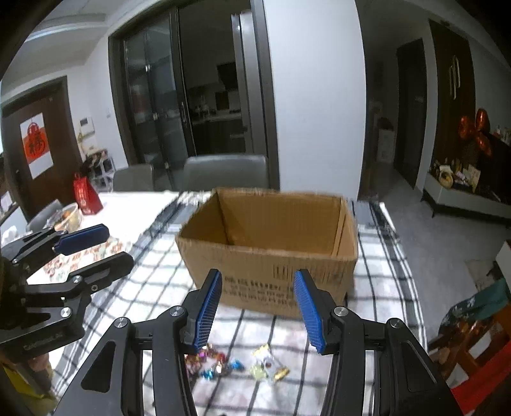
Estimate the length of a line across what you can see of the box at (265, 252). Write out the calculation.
Actual size ≈ 20.2 cm
Endpoints: (261, 311), (271, 190)
Size in the image = √((271 - 261)² + (311 - 190)²) = 121 px
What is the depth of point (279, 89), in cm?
104.5
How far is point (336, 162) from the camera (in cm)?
124.6
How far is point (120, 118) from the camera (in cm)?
141.4
